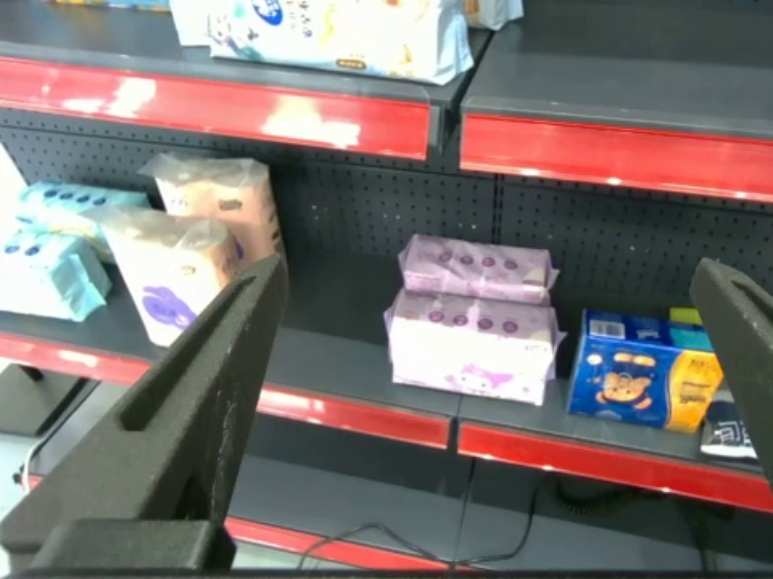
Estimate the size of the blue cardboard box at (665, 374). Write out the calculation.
True size ≈ 16.3 cm
Endpoints: (575, 358), (718, 384)
Apparent size = √((718 − 575)² + (384 − 358)²) = 145 px
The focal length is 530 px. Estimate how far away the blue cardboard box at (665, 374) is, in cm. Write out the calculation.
Depth = focal length × true size / apparent size = 530 × 16.3 / 145 = 59.6 cm
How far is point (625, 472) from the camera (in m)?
0.637
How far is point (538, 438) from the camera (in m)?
0.644
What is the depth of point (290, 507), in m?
0.893
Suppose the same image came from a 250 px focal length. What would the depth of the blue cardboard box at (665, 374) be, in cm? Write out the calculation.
Depth = focal length × true size / apparent size = 250 × 16.3 / 145 = 28.1 cm
